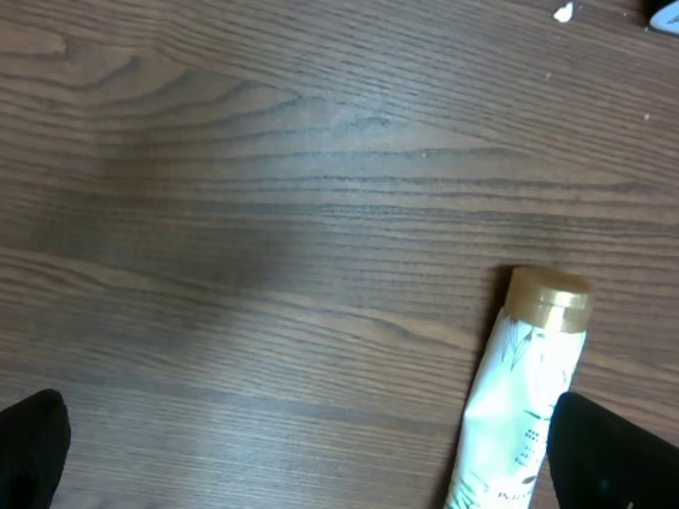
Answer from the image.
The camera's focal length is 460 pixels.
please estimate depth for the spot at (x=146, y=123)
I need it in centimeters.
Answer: The camera is 25.4 centimeters from the spot at (x=146, y=123).
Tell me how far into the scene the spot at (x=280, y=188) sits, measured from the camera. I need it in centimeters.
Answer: Looks like 27.7 centimeters.
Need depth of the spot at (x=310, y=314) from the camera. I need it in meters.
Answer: Close to 0.297 meters.
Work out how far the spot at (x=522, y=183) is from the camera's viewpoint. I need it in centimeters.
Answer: Roughly 30.6 centimeters.
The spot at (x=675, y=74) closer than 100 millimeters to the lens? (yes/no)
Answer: No
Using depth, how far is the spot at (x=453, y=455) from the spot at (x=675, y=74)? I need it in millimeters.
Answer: My estimate is 295 millimeters.
